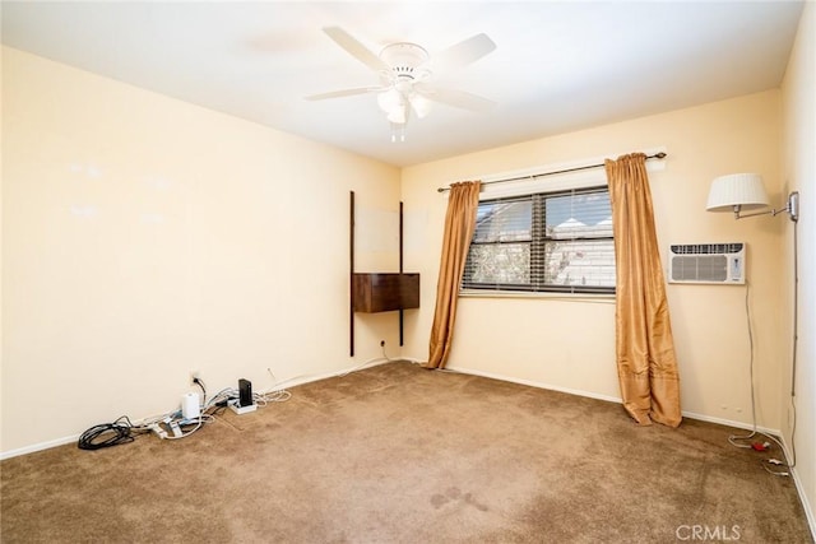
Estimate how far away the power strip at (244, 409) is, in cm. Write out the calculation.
Edge pixels: (227, 404), (256, 410)
Real size ≈ 24.0 cm
Size in the image = √((256 − 227)² + (410 − 404)²) = 30 px
Focal length ≈ 390 px
Depth = focal length × real size ÷ size in the image = 390 × 24.0 ÷ 30 = 312.0 cm
